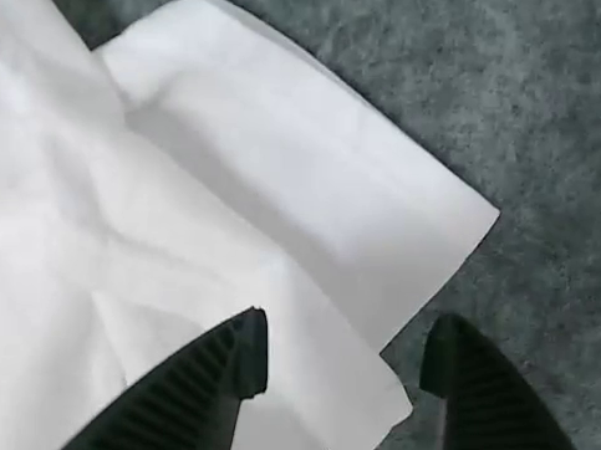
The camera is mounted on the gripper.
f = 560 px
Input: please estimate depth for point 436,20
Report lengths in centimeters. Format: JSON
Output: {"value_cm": 14}
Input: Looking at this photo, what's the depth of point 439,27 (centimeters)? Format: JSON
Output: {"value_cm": 14}
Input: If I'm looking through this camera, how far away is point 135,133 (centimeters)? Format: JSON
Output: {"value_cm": 15}
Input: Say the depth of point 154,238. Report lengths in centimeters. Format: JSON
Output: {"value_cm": 15}
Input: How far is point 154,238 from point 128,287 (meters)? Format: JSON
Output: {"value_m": 0.02}
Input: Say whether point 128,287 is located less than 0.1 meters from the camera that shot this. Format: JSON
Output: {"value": false}
